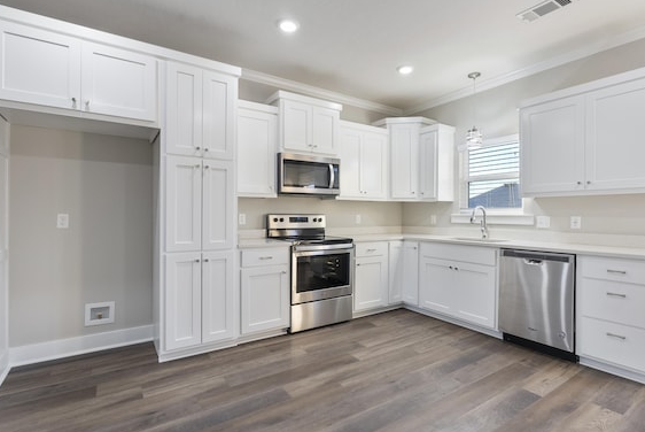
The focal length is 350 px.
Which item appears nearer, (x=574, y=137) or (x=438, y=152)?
(x=574, y=137)

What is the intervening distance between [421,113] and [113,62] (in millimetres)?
3752

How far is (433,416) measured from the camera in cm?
205

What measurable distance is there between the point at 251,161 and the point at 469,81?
2654mm

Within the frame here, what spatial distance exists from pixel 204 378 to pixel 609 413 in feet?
8.64

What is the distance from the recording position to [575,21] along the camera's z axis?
106 inches

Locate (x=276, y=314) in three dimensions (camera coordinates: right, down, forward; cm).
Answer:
(-44, 94, 334)

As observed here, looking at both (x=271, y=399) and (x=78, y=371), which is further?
(x=78, y=371)

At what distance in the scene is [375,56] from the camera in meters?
3.40

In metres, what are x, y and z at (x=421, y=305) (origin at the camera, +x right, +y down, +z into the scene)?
(1.16, 1.03, 3.99)

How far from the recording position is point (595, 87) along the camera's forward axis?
109 inches

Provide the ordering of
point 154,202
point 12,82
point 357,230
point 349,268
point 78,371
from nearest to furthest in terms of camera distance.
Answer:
point 12,82 < point 78,371 < point 154,202 < point 349,268 < point 357,230

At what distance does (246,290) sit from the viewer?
3.18 meters

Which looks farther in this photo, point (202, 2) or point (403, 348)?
point (403, 348)

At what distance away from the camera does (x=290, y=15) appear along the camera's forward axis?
2.69 meters

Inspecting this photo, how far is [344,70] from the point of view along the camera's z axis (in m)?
3.73

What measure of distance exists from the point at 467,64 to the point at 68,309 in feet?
14.3

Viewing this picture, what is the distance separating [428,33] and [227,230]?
242cm

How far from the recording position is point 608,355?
2.51m

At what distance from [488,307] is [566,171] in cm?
142

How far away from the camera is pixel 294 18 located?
2742 millimetres

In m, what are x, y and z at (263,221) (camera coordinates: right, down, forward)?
(-0.65, 0.06, 3.86)

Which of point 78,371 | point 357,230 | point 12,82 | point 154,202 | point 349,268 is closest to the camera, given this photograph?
point 12,82
